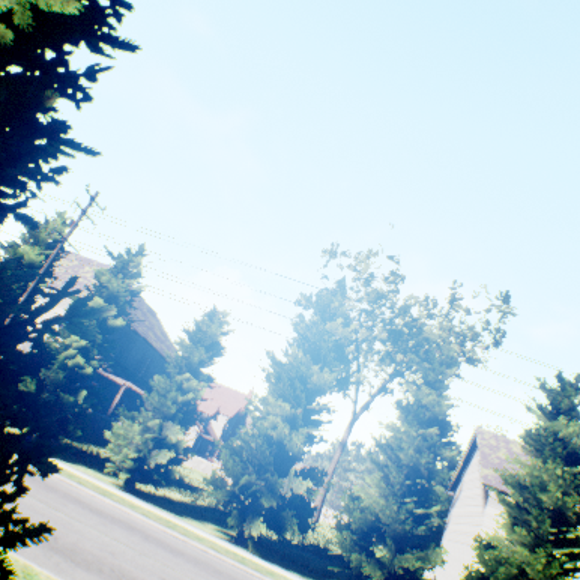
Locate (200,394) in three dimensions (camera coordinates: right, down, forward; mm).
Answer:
(-4083, 4825, 22170)

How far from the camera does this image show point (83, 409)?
953 inches

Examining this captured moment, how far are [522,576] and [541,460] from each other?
4.35 m

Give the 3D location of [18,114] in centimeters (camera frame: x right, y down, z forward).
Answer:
(-144, -92, 256)

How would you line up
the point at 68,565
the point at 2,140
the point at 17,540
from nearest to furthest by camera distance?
the point at 17,540
the point at 2,140
the point at 68,565

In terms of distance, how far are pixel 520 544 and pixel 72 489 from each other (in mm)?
16692

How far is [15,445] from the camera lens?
3593mm

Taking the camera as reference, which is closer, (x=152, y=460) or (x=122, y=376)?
(x=152, y=460)

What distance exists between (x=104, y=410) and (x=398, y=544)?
932 inches

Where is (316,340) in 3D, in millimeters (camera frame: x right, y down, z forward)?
(1223, 2349, 22088)

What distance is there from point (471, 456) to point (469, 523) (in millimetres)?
6283

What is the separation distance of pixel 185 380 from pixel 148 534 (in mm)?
9104

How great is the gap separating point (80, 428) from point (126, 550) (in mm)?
13473

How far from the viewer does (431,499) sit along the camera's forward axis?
19.9 meters

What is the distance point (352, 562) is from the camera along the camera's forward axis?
61.3ft

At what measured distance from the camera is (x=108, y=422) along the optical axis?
29097 mm

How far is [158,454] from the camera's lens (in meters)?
20.4

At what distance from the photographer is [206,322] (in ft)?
74.9

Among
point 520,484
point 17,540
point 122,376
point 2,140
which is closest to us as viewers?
point 17,540

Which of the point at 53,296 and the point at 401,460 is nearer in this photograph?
the point at 53,296

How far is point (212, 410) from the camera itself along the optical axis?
58.7 meters

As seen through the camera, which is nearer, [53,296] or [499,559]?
[53,296]

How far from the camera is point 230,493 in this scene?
65.3 feet
